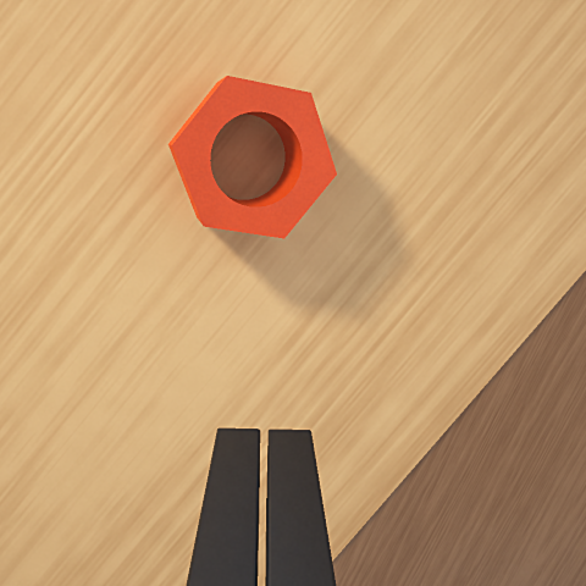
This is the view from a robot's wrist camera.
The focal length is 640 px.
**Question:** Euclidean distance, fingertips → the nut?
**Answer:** My estimate: 10.3 cm.

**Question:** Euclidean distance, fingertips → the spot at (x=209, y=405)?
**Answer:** My estimate: 11.4 cm.

